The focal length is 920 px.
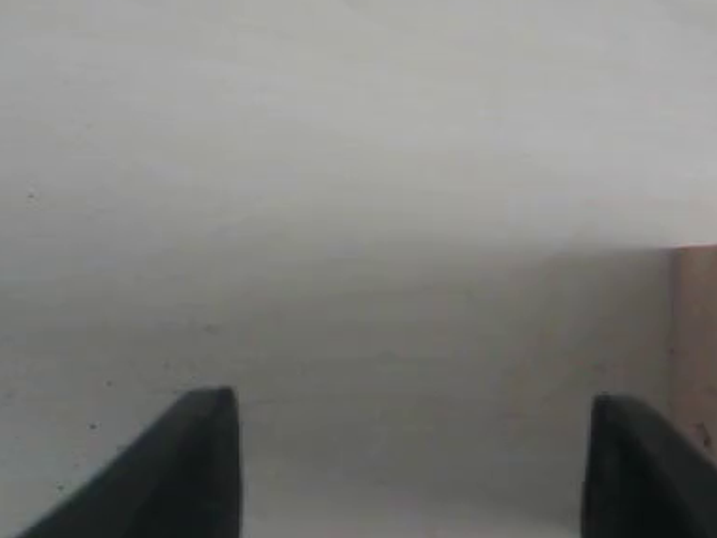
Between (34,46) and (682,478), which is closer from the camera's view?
(682,478)

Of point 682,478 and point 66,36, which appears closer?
point 682,478

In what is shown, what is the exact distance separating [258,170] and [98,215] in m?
0.041

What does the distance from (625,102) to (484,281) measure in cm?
6.3

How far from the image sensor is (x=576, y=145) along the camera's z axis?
24.8 centimetres

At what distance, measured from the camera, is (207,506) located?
0.104m

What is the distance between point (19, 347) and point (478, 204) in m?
0.120

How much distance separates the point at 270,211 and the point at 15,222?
0.061m

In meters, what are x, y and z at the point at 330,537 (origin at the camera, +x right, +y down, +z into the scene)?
(-0.007, 0.067, 0.240)

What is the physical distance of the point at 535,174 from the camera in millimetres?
246

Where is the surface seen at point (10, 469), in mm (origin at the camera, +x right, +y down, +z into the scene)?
(-83, 48, 233)

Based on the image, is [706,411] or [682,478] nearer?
[682,478]

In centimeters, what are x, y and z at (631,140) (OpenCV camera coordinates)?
(7.5, -3.5, 24.9)

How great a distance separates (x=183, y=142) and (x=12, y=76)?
44 millimetres

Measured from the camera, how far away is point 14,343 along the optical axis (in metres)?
0.233

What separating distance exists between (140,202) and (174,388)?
1.86 inches

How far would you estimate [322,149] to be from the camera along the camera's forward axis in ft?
0.790

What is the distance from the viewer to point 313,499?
240mm

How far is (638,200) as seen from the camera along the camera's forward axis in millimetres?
249

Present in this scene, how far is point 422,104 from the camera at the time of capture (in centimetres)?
24.4

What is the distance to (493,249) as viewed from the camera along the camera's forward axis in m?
0.245
